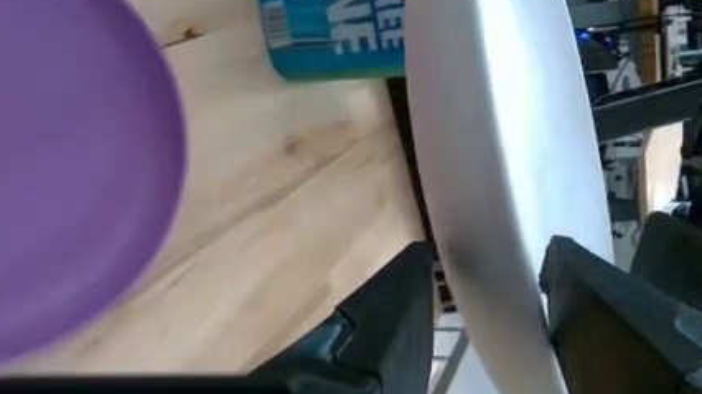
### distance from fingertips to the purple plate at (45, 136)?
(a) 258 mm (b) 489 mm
(a) 258 mm

